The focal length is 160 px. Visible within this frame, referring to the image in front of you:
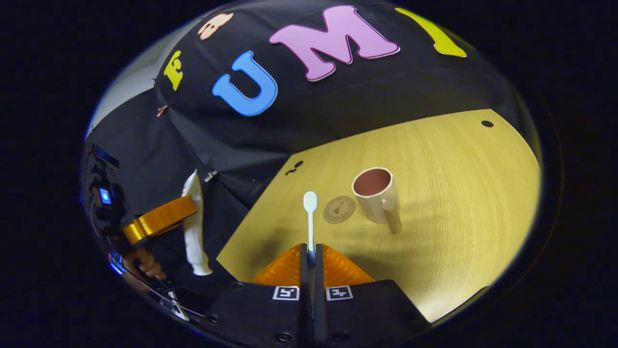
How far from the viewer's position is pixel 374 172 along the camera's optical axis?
28.3 cm

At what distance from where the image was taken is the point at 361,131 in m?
0.589

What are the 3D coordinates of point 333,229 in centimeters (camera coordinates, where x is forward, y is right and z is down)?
(34.1, 5.6, 13.6)

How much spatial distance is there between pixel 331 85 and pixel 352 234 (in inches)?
20.30

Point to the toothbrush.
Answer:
(310, 217)

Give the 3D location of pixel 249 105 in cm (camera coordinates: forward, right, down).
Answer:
(57.2, -25.6, -35.8)

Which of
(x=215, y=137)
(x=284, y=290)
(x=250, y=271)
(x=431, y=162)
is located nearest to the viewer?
(x=284, y=290)

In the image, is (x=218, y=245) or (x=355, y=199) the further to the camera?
(x=218, y=245)

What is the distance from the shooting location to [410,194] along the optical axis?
291mm

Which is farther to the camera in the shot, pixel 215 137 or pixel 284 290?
pixel 215 137

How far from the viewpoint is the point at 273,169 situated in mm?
907

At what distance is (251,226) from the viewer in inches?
21.73

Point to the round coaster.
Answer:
(339, 209)

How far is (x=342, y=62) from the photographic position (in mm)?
355

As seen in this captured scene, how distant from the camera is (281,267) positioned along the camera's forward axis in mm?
94

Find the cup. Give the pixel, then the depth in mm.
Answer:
[377, 195], 224 mm

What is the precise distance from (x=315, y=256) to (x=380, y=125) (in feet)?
1.954

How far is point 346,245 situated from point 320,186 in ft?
0.840

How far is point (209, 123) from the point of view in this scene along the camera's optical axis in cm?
69.6

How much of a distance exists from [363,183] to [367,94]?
38.4cm
